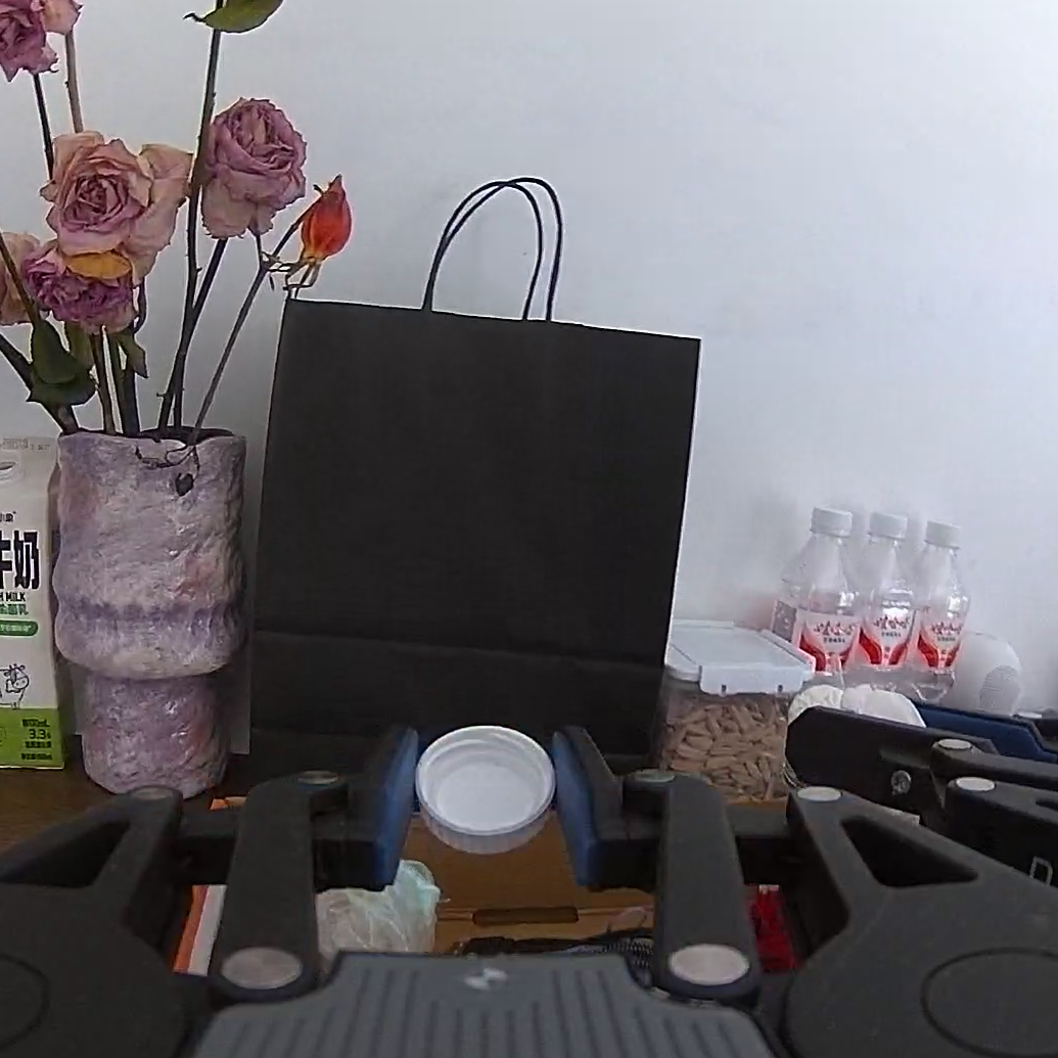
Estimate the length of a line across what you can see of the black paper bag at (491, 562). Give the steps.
True span ≈ 25.0 cm
Edges: (257, 540), (674, 580)
Span in pixels = √((674 - 257)² + (580 - 540)²) = 419 px
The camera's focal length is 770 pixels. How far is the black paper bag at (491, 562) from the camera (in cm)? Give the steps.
Depth = focal length · true span / span in pixels = 770 · 25.0 / 419 = 45.9 cm
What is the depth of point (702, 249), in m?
0.535
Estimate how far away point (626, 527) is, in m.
0.447
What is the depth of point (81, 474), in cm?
40.9
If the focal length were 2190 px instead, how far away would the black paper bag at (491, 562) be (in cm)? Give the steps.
Depth = focal length · true span / span in pixels = 2190 · 25.0 / 419 = 130.7 cm
